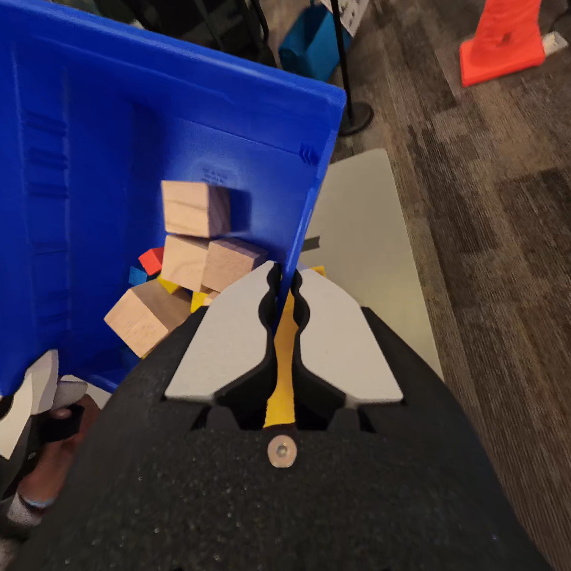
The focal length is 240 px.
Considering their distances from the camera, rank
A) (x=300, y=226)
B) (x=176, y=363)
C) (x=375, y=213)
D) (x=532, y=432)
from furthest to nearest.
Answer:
(x=532, y=432), (x=375, y=213), (x=300, y=226), (x=176, y=363)

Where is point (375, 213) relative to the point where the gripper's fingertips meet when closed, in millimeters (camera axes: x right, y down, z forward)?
(145, -106, 243)

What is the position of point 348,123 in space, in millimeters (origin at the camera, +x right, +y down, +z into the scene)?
(372, -955, 1416)

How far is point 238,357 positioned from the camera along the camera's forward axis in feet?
0.241

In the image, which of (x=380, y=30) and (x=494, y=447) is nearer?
(x=494, y=447)

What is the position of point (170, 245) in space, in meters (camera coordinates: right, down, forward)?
(-0.094, -0.033, 0.197)

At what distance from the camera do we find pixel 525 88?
1.066 m

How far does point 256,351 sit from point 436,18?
2.337 meters

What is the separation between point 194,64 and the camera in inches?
4.48

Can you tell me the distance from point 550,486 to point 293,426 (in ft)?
2.838

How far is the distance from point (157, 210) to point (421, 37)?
6.937ft

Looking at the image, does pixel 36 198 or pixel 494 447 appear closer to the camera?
pixel 36 198

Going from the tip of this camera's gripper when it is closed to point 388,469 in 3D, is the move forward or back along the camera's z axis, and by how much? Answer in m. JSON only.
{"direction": "back", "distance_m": 0.097}

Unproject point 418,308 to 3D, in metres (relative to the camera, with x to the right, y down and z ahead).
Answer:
(0.171, 0.030, 0.308)

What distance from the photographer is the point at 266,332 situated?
83mm

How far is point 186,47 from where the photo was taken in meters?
0.107

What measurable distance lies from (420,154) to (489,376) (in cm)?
101.6

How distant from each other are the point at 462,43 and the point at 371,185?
5.175 ft

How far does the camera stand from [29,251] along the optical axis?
0.188 meters

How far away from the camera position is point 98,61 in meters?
0.145

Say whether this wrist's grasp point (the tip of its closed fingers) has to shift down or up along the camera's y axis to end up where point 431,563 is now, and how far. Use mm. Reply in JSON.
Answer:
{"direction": "down", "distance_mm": 53}

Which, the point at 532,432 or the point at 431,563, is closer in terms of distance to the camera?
the point at 431,563

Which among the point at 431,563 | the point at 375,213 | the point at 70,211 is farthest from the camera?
the point at 375,213

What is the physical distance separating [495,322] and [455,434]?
1.019 meters

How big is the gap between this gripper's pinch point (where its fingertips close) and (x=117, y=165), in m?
0.195

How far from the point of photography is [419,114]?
4.138 feet

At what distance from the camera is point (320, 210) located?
43.5 centimetres
